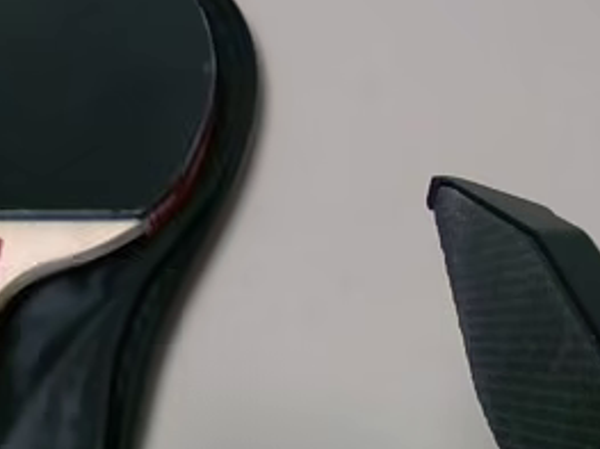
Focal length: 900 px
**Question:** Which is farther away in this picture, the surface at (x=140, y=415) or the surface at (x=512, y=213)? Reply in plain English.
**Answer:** Looks like the surface at (x=140, y=415).

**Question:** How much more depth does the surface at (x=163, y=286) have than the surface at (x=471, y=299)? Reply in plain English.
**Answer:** 0.126 m.

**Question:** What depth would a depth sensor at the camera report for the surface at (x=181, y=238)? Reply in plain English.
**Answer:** I'd say 0.255 m.

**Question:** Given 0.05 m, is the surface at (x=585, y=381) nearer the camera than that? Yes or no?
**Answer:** No.

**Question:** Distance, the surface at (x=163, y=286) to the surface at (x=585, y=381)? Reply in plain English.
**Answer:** Approximately 0.168 m.

